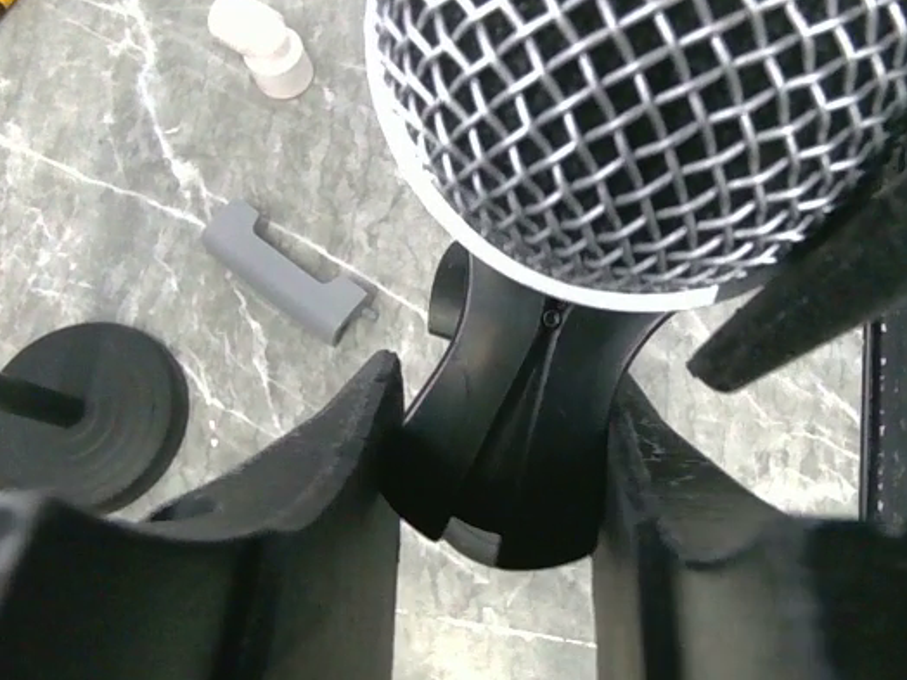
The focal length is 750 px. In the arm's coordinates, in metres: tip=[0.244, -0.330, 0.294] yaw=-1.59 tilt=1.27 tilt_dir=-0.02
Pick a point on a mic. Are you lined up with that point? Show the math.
Mic: at (649, 26)
Spot straight below the gripper: (507, 374)
Offset right in the image ≈ 0.015 m
Offset up in the image ≈ 0.002 m
Image right, in the arm's axes = (cos(yaw), sin(yaw)) = (cos(-1.59), sin(-1.59)) = (-0.019, -1.000)
Image up, in the arm's axes = (-sin(yaw), cos(yaw)) = (1.000, -0.019)
Move = offset right * image right + offset up * image up = 0.015 * (-0.019, -1.000) + 0.002 * (1.000, -0.019) = (0.002, -0.015) m
New position = tip + move = (0.244, -0.330) + (0.002, -0.015) = (0.246, -0.345) m
Distance to move = sqrt(0.002^2 + (-0.015)^2) = 0.015 m
Lined up (within 0.02 m)? 0.015 < 0.02, so yes
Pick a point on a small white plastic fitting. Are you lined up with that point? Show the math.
Small white plastic fitting: at (246, 23)
Spot straight below the gripper: (507, 374)
Offset right in the image ≈ -0.172 m
Offset up in the image ≈ 0.275 m
Image right, in the arm's axes = (cos(yaw), sin(yaw)) = (cos(-1.59), sin(-1.59)) = (-0.019, -1.000)
Image up, in the arm's axes = (-sin(yaw), cos(yaw)) = (1.000, -0.019)
Move = offset right * image right + offset up * image up = -0.172 * (-0.019, -1.000) + 0.275 * (1.000, -0.019) = (0.278, 0.167) m
New position = tip + move = (0.244, -0.330) + (0.278, 0.167) = (0.522, -0.163) m
Distance to move = sqrt(0.278^2 + 0.167^2) = 0.324 m
Lined up (within 0.02 m)? 0.324 >= 0.02, so no
